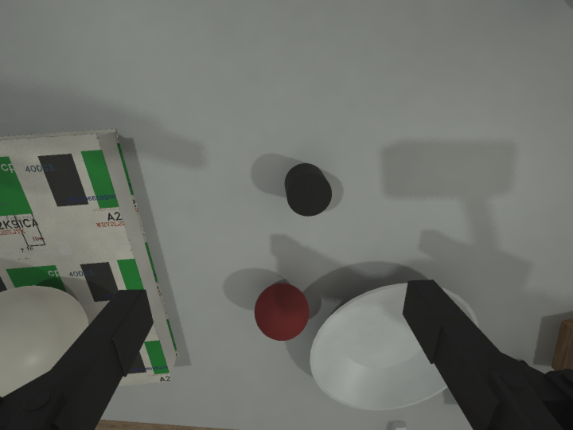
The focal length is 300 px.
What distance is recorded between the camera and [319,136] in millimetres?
205

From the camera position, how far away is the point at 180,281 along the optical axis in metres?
0.24

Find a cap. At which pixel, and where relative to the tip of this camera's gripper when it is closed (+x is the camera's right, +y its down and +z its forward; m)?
[307,189], offset (0.016, -0.049, 0.076)

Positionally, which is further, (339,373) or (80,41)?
(339,373)

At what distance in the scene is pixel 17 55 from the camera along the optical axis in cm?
17.6

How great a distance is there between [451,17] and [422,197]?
0.379 ft

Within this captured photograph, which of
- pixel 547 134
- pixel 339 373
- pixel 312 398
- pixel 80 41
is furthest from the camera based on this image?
pixel 312 398

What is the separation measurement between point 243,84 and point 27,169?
0.455 ft

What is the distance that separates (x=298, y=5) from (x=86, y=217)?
18.4cm

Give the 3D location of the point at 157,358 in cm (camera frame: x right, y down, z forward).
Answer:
(-10.5, 11.6, 24.3)

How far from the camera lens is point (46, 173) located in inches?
7.10

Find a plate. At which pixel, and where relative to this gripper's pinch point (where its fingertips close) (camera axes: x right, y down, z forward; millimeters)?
(376, 353), offset (87, 98, 169)

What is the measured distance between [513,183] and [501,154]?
1.06 inches

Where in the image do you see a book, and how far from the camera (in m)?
(79, 232), 0.196 m

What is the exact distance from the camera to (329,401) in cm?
31.1

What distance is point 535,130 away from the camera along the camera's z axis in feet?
0.69

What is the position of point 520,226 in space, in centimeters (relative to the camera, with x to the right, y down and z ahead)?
(18.9, 0.9, 24.2)

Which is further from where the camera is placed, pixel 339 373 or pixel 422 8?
pixel 339 373

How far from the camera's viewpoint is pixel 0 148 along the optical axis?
0.17 meters

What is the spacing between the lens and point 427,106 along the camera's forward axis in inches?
7.91

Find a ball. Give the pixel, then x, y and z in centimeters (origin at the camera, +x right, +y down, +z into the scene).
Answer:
[282, 311], at (-0.3, 6.9, 21.4)
